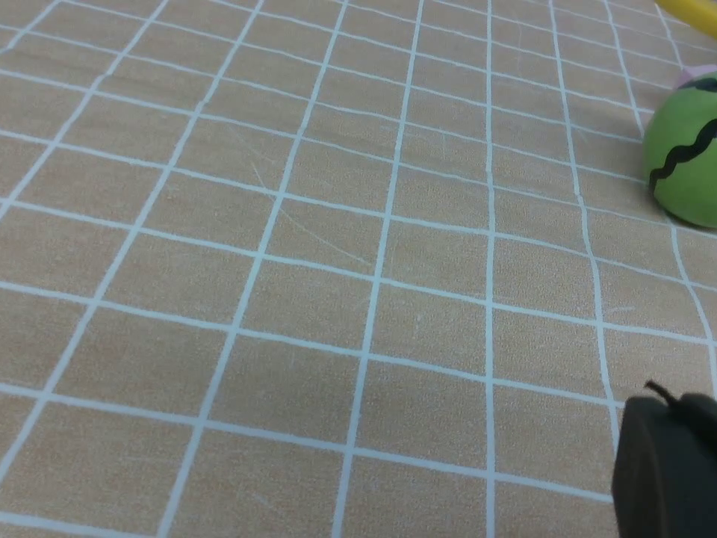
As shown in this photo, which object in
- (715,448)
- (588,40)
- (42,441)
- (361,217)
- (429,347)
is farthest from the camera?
(588,40)

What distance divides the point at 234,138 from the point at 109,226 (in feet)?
0.255

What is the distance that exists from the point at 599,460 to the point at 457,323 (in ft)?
0.238

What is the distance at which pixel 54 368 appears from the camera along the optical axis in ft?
0.733

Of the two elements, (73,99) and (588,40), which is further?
(588,40)

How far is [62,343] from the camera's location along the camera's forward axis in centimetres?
23.0

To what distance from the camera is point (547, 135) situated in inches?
14.72

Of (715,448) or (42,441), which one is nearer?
(715,448)

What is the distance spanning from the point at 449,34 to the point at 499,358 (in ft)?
0.849

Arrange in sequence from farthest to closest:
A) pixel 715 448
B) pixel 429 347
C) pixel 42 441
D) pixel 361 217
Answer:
1. pixel 361 217
2. pixel 429 347
3. pixel 42 441
4. pixel 715 448

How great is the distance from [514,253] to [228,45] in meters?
0.197

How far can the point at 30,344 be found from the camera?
22.9 cm

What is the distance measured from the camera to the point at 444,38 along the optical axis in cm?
43.1

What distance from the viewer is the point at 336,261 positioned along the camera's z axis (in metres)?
0.277

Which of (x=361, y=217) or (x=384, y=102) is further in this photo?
(x=384, y=102)

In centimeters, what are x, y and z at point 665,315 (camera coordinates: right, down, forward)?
(13.4, 2.0, 28.7)

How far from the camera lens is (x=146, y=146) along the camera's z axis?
0.306 m

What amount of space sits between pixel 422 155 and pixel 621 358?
13.9 cm

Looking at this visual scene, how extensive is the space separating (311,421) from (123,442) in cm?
5.7

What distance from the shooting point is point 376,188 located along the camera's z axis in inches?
12.33

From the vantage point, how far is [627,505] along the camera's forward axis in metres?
0.107

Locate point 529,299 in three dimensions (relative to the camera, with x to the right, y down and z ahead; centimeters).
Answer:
(7.2, 1.3, 28.1)

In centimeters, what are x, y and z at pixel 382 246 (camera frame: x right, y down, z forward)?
(1.0, -0.9, 28.7)
